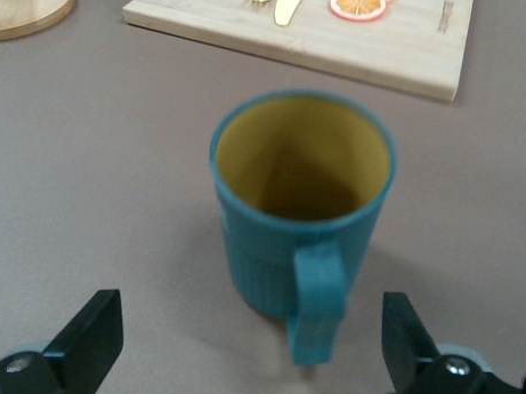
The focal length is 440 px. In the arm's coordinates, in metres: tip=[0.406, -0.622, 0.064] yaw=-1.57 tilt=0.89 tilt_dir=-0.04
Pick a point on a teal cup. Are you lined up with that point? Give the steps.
Teal cup: at (305, 162)
Going straight down, the gripper lands at: (255, 386)
Offset right in the image: about 0.027 m
Offset up in the image: about 0.097 m
Image right, in the arm's axes = (cos(yaw), sin(yaw)) = (cos(-1.57), sin(-1.57)) = (0.001, -1.000)
Image up, in the arm's axes = (-sin(yaw), cos(yaw)) = (1.000, 0.001)
Move = offset right * image right + offset up * image up = 0.027 * (0.001, -1.000) + 0.097 * (1.000, 0.001) = (0.097, -0.027) m
New position = tip + move = (0.406, -0.622) + (0.097, -0.027) = (0.503, -0.649) m
Distance to move = sqrt(0.097^2 + (-0.027)^2) = 0.101 m
Lined up (within 0.02 m)? 0.101 >= 0.02, so no
